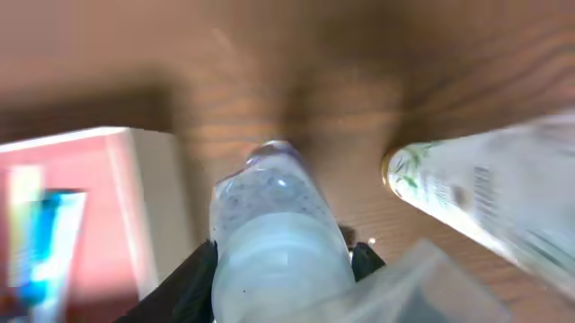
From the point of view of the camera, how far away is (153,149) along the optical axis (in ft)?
0.752

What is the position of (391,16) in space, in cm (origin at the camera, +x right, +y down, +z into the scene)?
(10.4, -14.1, 28.3)

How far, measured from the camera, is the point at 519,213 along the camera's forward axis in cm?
10.8

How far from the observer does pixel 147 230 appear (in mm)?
198

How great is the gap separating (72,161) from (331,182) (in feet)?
0.859

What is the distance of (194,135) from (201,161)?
0.026 m

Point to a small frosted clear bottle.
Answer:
(278, 242)

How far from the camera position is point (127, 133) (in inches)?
7.89

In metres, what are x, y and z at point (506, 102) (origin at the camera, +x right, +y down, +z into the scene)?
(0.213, -0.055, 0.277)

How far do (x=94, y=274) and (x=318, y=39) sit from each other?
12.86 inches

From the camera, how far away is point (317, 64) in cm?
28.7

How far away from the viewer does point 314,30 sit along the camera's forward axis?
287 mm

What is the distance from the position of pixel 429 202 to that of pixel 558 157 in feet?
0.303

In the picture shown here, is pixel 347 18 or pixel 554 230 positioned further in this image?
pixel 347 18

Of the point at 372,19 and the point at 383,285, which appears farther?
the point at 372,19

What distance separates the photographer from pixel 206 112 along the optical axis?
294 millimetres

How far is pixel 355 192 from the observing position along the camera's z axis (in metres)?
0.286

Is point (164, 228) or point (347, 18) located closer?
point (164, 228)
